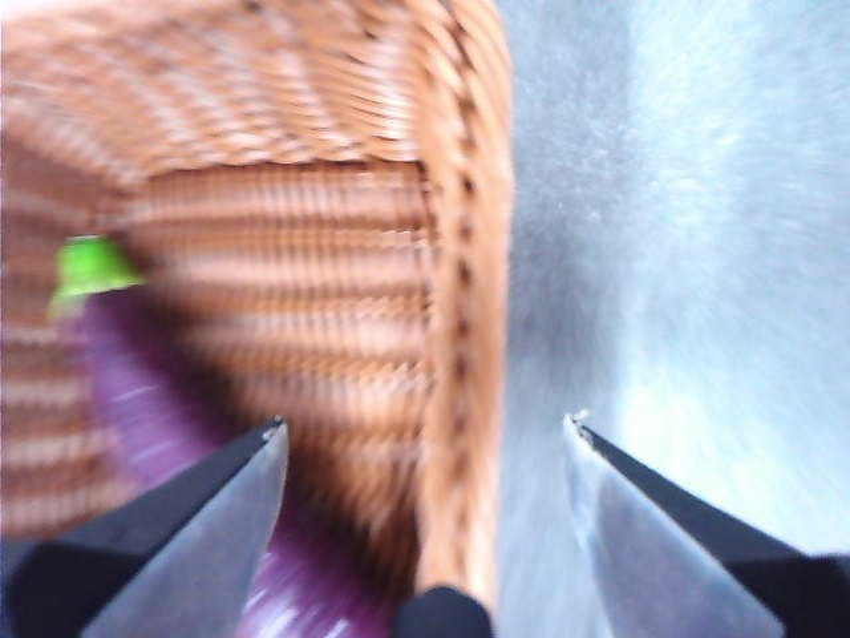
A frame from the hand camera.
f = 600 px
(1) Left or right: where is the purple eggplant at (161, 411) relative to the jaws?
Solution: left
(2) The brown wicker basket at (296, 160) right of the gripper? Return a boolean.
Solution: false
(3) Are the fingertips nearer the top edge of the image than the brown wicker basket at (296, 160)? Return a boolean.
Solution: false
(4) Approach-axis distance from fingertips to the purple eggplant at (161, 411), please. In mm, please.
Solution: 35 mm
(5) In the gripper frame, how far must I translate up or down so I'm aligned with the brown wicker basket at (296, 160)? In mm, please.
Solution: up 49 mm
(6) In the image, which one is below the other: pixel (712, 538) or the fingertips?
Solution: pixel (712, 538)
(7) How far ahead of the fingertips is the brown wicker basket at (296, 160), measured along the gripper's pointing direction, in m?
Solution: 0.09 m
